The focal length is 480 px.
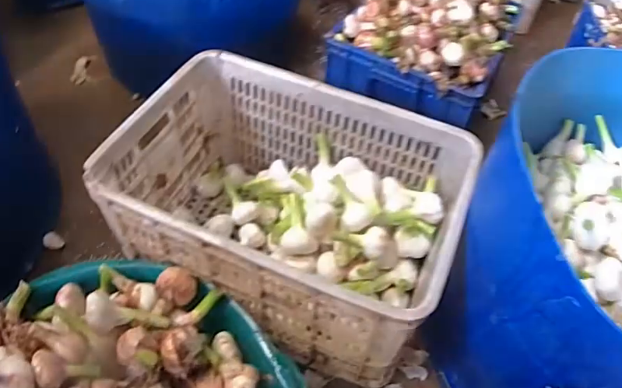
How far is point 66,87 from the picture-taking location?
3.975 feet

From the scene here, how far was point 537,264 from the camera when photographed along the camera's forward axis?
0.436 meters

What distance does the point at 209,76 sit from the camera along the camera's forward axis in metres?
0.862

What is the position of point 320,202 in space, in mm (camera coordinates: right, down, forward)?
(16, 15, 835)

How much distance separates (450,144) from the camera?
74.3 centimetres

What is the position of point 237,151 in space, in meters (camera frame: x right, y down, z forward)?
(-0.159, -0.088, 1.014)

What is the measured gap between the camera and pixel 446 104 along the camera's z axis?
0.963 m

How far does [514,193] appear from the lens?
0.476 meters

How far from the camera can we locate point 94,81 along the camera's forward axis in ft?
4.132

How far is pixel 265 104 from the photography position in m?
0.873

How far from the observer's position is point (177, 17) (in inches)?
37.97

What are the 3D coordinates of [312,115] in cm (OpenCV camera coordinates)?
(0.2, -14.0, 84.7)
